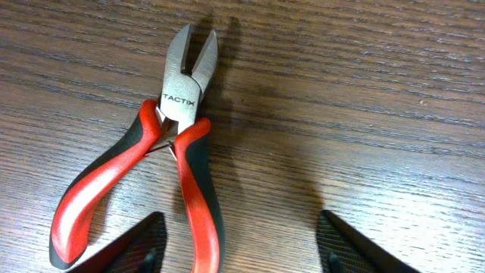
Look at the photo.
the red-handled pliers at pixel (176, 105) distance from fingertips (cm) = 5.1
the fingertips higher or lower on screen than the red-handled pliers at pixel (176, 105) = lower
